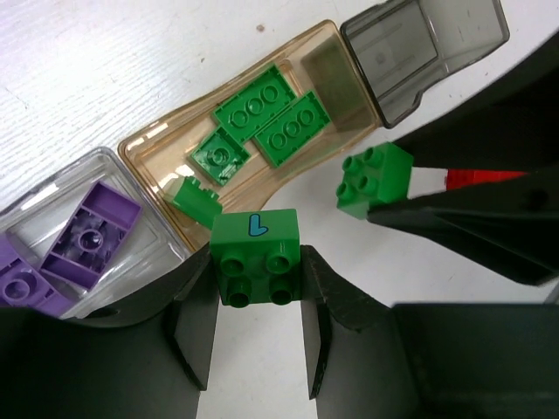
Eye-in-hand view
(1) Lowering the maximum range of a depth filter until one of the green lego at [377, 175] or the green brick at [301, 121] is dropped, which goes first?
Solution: the green brick
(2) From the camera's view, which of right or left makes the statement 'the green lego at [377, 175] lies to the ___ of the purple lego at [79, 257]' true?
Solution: right
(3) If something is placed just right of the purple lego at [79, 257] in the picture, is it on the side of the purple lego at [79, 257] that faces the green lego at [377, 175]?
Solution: yes
